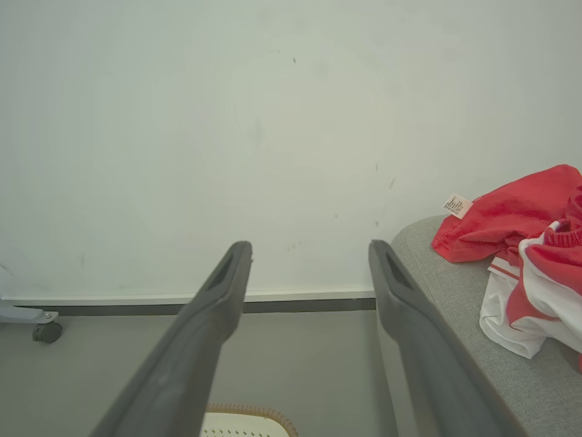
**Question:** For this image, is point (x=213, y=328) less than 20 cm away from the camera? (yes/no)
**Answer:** Yes

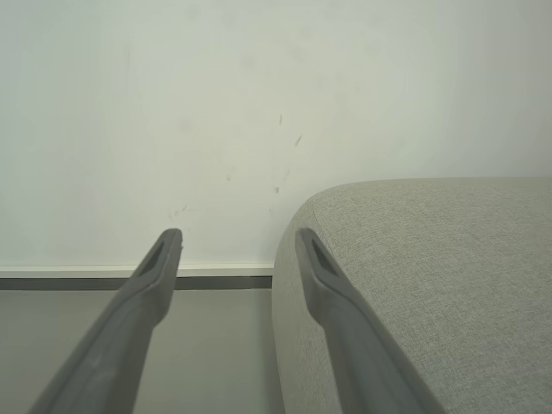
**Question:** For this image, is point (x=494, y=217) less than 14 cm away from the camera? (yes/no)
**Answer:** No

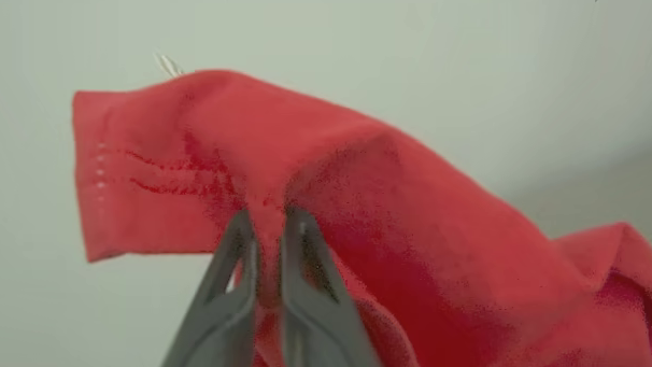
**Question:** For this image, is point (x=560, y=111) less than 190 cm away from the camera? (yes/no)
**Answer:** Yes

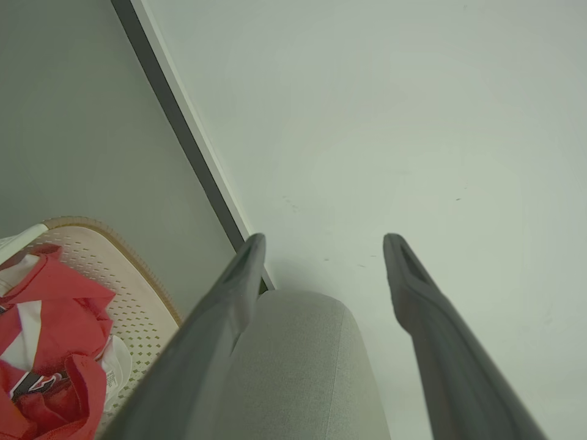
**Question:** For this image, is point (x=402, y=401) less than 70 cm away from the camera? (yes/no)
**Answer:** No

